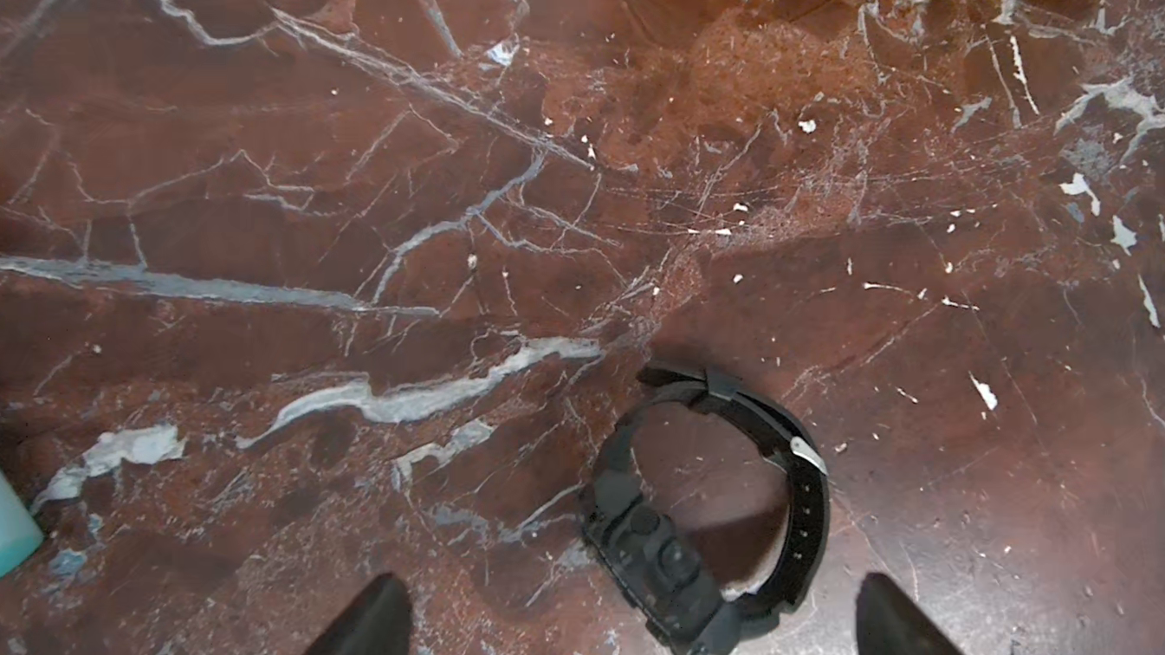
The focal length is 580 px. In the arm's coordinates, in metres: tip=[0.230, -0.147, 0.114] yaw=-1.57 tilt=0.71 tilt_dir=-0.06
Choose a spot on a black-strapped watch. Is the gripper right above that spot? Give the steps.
Black-strapped watch: pixel (697, 621)
Spot straight below the gripper: (627, 543)
Error right in the picture ≈ 0.019 m
Error up in the picture ≈ -0.019 m
Picture right, in the arm's axes = (cos(yaw), sin(yaw)) = (cos(-1.57), sin(-1.57)) = (0.001, -1.000)
Picture up, in the arm's axes = (-sin(yaw), cos(yaw)) = (1.000, 0.001)
Move = error right · picture right + error up · picture up = 0.019 · (0.001, -1.000) + (-0.019) · (1.000, 0.001) = (-0.019, -0.019) m
Target = tip + move = (0.230, -0.147) + (-0.019, -0.019) = (0.211, -0.166) m
Length of the move = √((-0.019)² + (-0.019)²) = 0.027 m
Lined up (within 0.02 m)? 0.027 ≥ 0.02, so no
